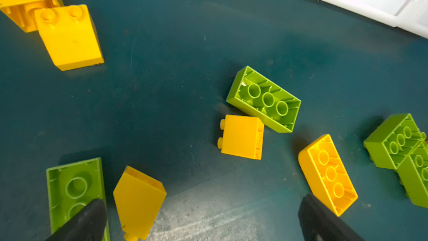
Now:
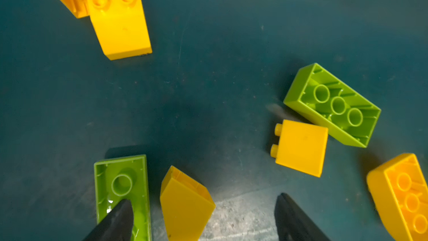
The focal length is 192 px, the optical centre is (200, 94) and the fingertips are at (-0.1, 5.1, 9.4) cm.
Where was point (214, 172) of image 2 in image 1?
[169, 168]
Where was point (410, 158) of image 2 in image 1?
[326, 138]
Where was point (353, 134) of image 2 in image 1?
[281, 122]
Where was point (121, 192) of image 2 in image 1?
[76, 195]
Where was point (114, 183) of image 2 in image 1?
[68, 187]
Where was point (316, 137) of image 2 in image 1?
[251, 126]
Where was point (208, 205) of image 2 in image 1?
[160, 194]
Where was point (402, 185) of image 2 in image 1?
[322, 160]
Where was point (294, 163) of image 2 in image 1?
[237, 150]
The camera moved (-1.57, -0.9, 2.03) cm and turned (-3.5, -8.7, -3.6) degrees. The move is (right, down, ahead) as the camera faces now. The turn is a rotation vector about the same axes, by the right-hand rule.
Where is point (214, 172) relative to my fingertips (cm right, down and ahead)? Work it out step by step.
In image 1: (169, 168)
Lens distortion: small
Corrected for the turn = (169, 168) rotated by (3.5, 8.7, 3.6) degrees = (195, 153)
Parallax in x = 195 - 214 = -19 px
Pixels from centre = 195 - 200 = -5 px
Depth = (focal length * move right - pixels from centre * move ahead) / parallax = (192 * (-1.57) - (-5) * 2.03) / (-19) = (-301.44 - (-10.15)) / (-19) = -291.29 / (-19) = 15.3 cm
Right of the camera ~ 1.2 cm
Down from the camera ~ 5.7 cm
Offset = (right, down, depth) - fingertips = (1.2, 5.7, 15.3) - (-0.1, 5.1, 9.4) = (1.3, 0.6, 5.9) cm
Would closing now pinch that exact spot? no
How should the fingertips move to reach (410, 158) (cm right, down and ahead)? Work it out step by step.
In image 1: (326, 138)
Lens distortion: small
Corrected for the turn = (326, 138) rotated by (3.5, 8.7, 3.6) degrees = (367, 140)
Parallax in x = 367 - 410 = -43 px
Pixels from centre = 367 - 200 = 167 px
Depth = (focal length * move right - pixels from centre * move ahead) / parallax = (192 * (-1.57) - 167 * 2.03) / (-43) = (-301.44 - 339.01) / (-43) = -640.45 / (-43) = 14.9 cm
Right of the camera ~ 16.4 cm
Down from the camera ~ 4.5 cm
Offset = (right, down, depth) - fingertips = (16.4, 4.5, 14.9) - (-0.1, 5.1, 9.4) = (16.5, -0.6, 5.5) cm
Would closing now pinch that exact spot? no
